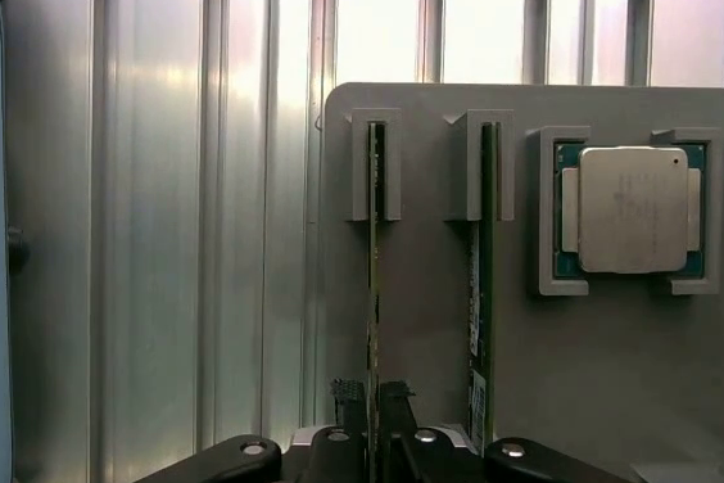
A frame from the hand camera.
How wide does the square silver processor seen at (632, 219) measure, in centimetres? 3.8 centimetres
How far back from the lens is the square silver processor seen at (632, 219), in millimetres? 171 millimetres
